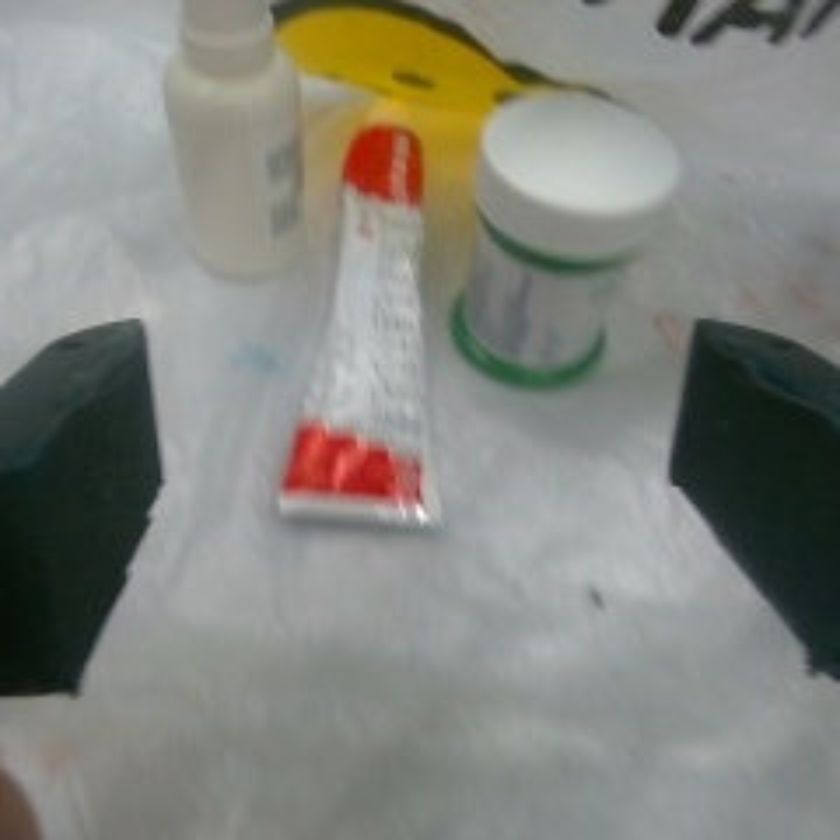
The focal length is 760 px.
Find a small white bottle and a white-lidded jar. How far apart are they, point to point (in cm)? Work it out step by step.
Small white bottle: pixel (236, 141), depth ~ 17.2 cm
White-lidded jar: pixel (554, 239), depth ~ 14.7 cm
Difference across the image ~ 7.2 cm
Depth difference = 17.2 - 14.7 = 2.5 cm
Total distance = sqrt(difference across the image**2 + depth difference**2) = sqrt(7.2**2 + 2.5**2) = 7.6 cm
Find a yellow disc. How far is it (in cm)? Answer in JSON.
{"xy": [407, 54], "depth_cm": 20.4}
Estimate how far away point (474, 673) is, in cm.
14.3
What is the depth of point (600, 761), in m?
0.136
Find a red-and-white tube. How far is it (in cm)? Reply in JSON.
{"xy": [365, 330], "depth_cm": 17.4}
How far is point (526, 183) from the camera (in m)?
0.145
